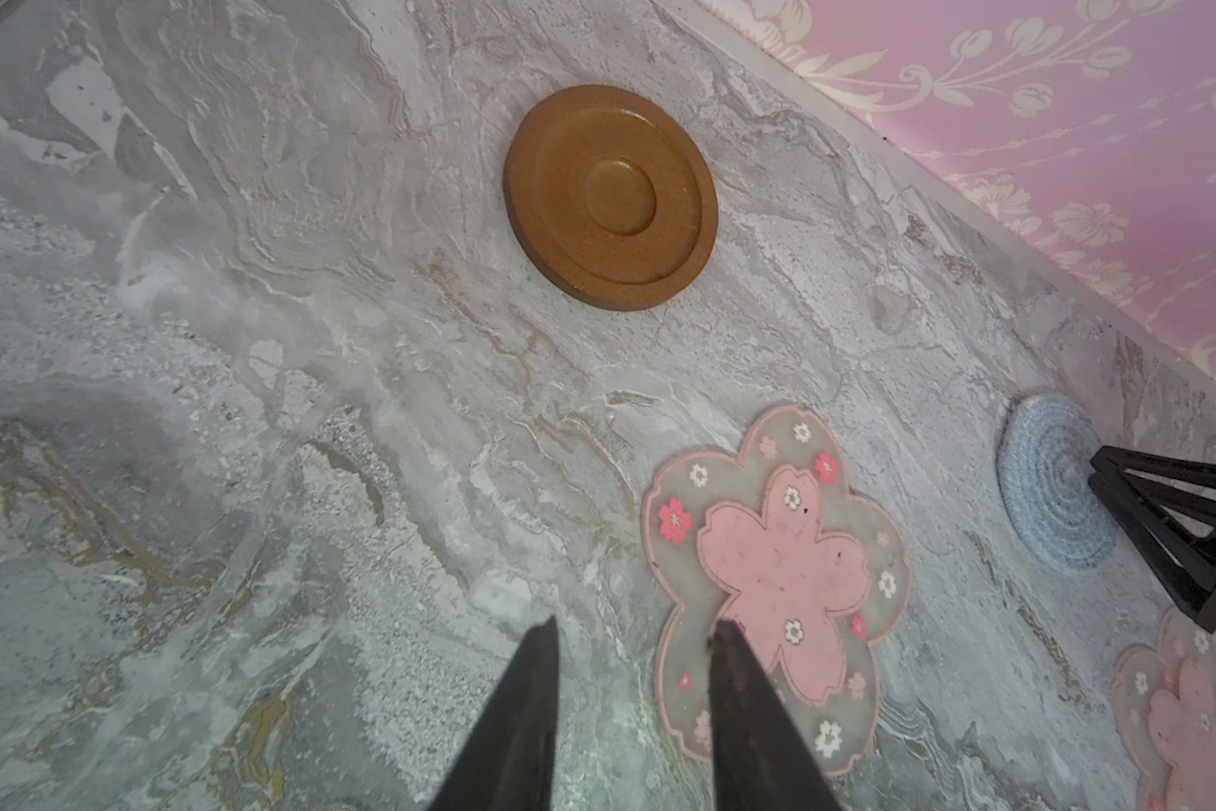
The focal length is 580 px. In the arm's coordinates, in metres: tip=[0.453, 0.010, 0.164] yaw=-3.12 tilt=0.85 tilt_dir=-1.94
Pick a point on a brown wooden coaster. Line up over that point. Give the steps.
Brown wooden coaster: at (610, 189)
Going straight down, the gripper lands at: (477, 573)
Gap right in the image ≈ 0.052 m
Gap up in the image ≈ 0.165 m
Image right, in the arm's axes = (cos(yaw), sin(yaw)) = (cos(-3.12), sin(-3.12)) = (-1.000, -0.022)
Image up, in the arm's axes = (-sin(yaw), cos(yaw)) = (0.022, -1.000)
Move = gap right × image right + gap up × image up = 0.052 × (-1.000, -0.022) + 0.165 × (0.022, -1.000) = (-0.048, -0.166) m
Target = tip + move = (0.453, 0.010) + (-0.048, -0.166) = (0.405, -0.156) m
Distance to move = √((-0.048)² + (-0.166)²) = 0.173 m
Lined up already (within 0.02 m)? 0.173 ≥ 0.02, so no
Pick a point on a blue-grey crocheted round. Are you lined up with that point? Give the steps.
Blue-grey crocheted round: at (1060, 516)
Going straight down, the gripper lands at: (477, 573)
Gap right in the image ≈ 0.351 m
Gap up in the image ≈ 0.016 m
Image right, in the arm's axes = (cos(yaw), sin(yaw)) = (cos(-3.12), sin(-3.12)) = (-1.000, -0.022)
Image up, in the arm's axes = (-sin(yaw), cos(yaw)) = (0.022, -1.000)
Move = gap right × image right + gap up × image up = 0.351 × (-1.000, -0.022) + 0.016 × (0.022, -1.000) = (-0.351, -0.024) m
Target = tip + move = (0.453, 0.010) + (-0.351, -0.024) = (0.102, -0.014) m
Distance to move = √((-0.351)² + (-0.024)²) = 0.352 m
Lined up (within 0.02 m)? 0.352 ≥ 0.02, so no
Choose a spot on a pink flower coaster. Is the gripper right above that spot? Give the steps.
Pink flower coaster: at (775, 551)
Going straight down, the gripper lands at: (477, 573)
Gap right in the image ≈ 0.141 m
Gap up in the image ≈ 0.004 m
Image right, in the arm's axes = (cos(yaw), sin(yaw)) = (cos(-3.12), sin(-3.12)) = (-1.000, -0.022)
Image up, in the arm's axes = (-sin(yaw), cos(yaw)) = (0.022, -1.000)
Move = gap right × image right + gap up × image up = 0.141 × (-1.000, -0.022) + 0.004 × (0.022, -1.000) = (-0.141, -0.007) m
Target = tip + move = (0.453, 0.010) + (-0.141, -0.007) = (0.312, 0.003) m
Distance to move = √((-0.141)² + (-0.007)²) = 0.141 m
Lined up (within 0.02 m)? 0.141 ≥ 0.02, so no
